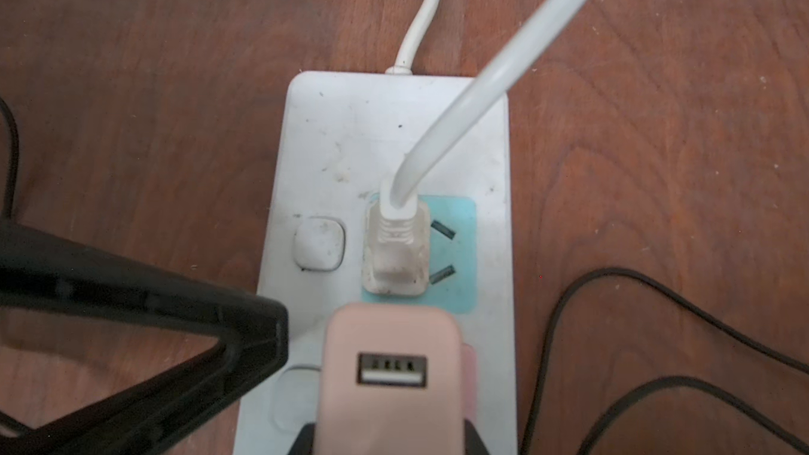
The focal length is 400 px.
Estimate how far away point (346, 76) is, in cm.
14.4
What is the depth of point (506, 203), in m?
0.128
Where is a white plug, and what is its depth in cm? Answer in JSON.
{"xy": [394, 265], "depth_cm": 11.4}
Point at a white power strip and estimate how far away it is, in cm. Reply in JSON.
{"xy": [358, 118], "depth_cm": 13.9}
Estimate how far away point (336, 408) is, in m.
0.070
